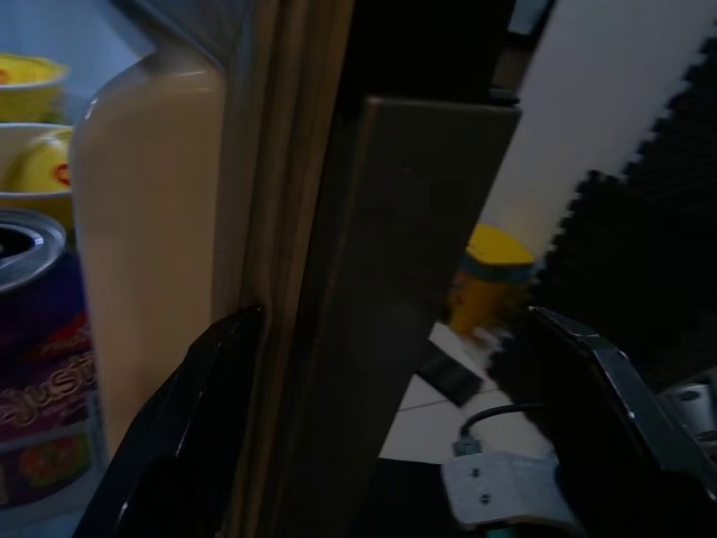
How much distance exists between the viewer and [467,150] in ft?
0.304

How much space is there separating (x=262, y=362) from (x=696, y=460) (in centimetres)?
8.2

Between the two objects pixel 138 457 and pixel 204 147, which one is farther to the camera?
pixel 204 147

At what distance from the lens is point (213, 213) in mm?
104

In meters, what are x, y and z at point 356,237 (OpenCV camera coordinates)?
(0.000, -0.006, 0.086)

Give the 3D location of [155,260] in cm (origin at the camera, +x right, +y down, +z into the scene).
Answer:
(-4.7, -0.2, 10.4)

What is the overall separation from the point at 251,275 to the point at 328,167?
3.2cm

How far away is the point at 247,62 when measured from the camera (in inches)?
3.05

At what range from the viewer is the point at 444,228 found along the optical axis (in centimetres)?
10.3

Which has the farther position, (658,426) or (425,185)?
(425,185)

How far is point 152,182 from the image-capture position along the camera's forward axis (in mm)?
93

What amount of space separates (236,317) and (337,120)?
45 millimetres

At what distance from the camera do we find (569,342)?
0.281 ft

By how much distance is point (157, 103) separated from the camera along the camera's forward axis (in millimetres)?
86

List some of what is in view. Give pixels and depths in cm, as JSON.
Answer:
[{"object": "pale bottle", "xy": [145, 223], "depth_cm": 9.8}]

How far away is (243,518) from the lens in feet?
0.466

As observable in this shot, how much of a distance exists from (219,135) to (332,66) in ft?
0.113
